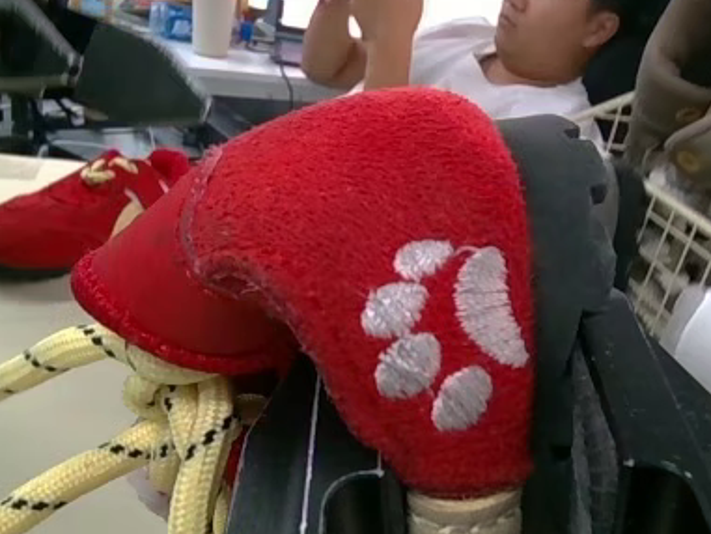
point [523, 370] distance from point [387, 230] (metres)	0.02
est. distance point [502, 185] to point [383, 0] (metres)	0.96
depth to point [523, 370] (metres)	0.07
